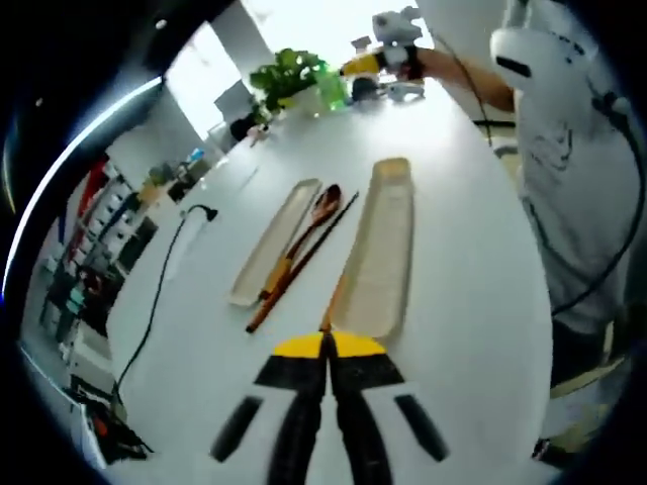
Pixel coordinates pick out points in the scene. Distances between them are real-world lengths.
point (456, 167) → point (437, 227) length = 124 mm
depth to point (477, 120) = 1779 mm
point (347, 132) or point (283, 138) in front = Point (347, 132)
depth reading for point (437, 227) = 201 mm
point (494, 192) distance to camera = 194 mm
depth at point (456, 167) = 250 mm
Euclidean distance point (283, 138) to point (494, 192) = 707 mm
